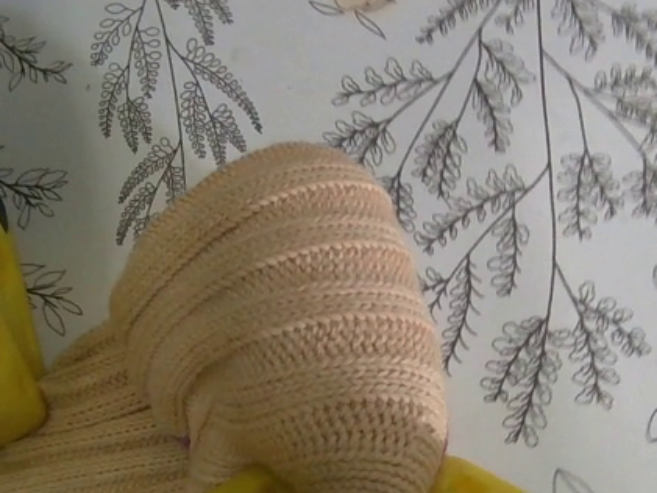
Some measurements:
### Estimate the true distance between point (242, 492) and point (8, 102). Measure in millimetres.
114mm

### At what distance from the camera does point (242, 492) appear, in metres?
0.076m

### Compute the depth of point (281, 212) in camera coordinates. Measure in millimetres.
88mm

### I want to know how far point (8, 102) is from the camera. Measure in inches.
5.7in

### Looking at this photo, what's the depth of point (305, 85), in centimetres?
13.9cm

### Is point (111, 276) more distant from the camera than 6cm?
Yes

